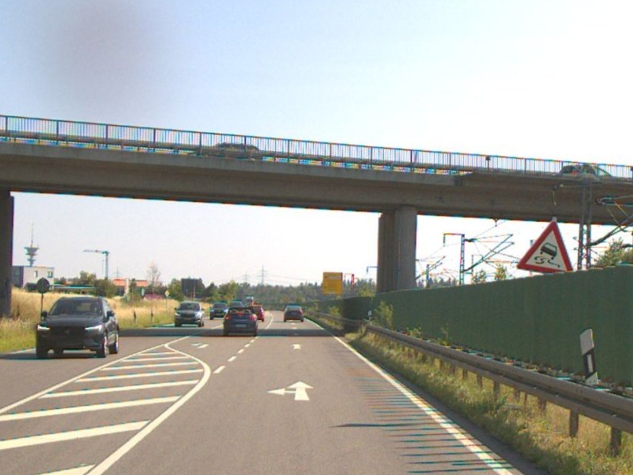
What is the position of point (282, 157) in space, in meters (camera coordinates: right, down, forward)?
(-1.71, -3.89, 65.20)

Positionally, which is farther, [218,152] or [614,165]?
[614,165]

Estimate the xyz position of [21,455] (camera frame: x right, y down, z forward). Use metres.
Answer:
(-2.92, 2.06, 12.52)

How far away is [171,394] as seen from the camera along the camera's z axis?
21.2m

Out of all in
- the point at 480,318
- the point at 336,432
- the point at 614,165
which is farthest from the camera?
the point at 614,165

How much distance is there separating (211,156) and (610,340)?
49098mm

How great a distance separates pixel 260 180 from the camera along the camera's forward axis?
64969 millimetres

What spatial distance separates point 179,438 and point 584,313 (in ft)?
16.2

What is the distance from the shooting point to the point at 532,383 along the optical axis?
646 inches

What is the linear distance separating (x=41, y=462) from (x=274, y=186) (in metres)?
53.5

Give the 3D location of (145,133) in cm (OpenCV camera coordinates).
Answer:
(-812, -467, 6046)

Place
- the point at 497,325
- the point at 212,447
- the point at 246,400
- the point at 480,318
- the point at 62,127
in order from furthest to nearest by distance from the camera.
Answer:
the point at 62,127, the point at 480,318, the point at 497,325, the point at 246,400, the point at 212,447

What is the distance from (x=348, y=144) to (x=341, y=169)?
1.33 meters

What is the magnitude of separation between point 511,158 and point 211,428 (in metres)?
55.4

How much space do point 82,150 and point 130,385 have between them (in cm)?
3712

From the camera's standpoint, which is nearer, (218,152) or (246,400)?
(246,400)

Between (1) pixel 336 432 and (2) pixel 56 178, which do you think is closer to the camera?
(1) pixel 336 432

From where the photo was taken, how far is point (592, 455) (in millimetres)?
12162

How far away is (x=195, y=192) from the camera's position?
6476 cm

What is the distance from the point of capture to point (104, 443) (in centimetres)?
1368

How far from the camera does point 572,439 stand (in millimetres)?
14411

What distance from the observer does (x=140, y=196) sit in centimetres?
7416

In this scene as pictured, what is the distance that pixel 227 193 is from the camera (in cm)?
6433
